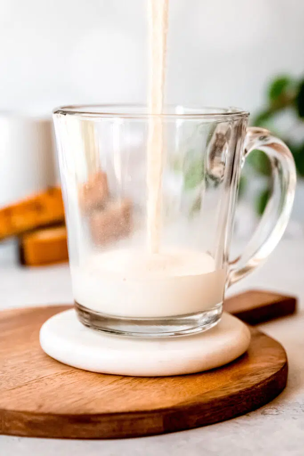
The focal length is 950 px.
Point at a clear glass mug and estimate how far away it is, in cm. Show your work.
Position in the image: (183, 214)
Edge pixels: (124, 333), (192, 109)
Size in the image = sqrt((192 - 124)^2 + (333 - 109)^2) = 234 px
Actual size ≈ 10.5 cm
Distance = focal length * actual size / size in the image = 950 * 10.5 / 234 = 42.6 cm
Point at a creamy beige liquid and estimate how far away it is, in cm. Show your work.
Position in the image: (148, 282)
Edge pixels: (73, 282), (224, 282)
Size in the image = 224 - 73 = 151 px
Actual size ≈ 6.7 cm
Distance = focal length * actual size / size in the image = 950 * 6.7 / 151 = 42.2 cm
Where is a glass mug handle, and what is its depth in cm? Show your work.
Position in the image: (273, 209)
Edge pixels: (244, 276), (278, 139)
Size in the image = sqrt((278 - 244)^2 + (276 - 139)^2) = 141 px
Actual size ≈ 6.9 cm
Distance = focal length * actual size / size in the image = 950 * 6.9 / 141 = 46.5 cm
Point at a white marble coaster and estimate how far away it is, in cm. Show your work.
Position in the image: (142, 351)
Edge pixels: (42, 345), (246, 349)
Size in the image = sqrt((246 - 42)^2 + (349 - 345)^2) = 204 px
Actual size ≈ 9.1 cm
Distance = focal length * actual size / size in the image = 950 * 9.1 / 204 = 42.4 cm
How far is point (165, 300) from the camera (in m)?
0.421
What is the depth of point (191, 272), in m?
0.426
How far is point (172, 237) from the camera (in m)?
0.431
